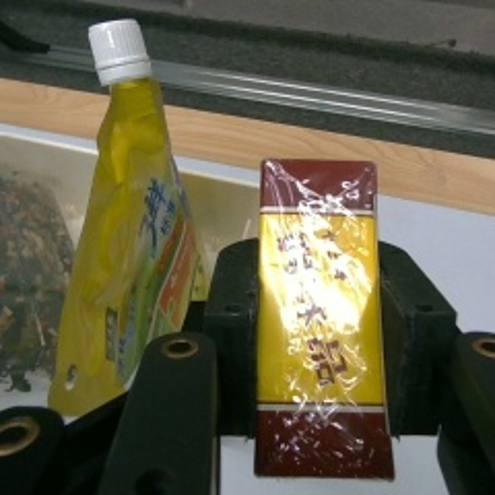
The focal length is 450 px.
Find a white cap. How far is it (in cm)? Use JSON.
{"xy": [122, 64], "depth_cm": 16.5}
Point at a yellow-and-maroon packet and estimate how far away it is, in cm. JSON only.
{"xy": [322, 438], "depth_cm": 8.4}
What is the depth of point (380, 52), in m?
1.288
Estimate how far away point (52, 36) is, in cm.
137.6
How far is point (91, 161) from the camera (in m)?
0.302
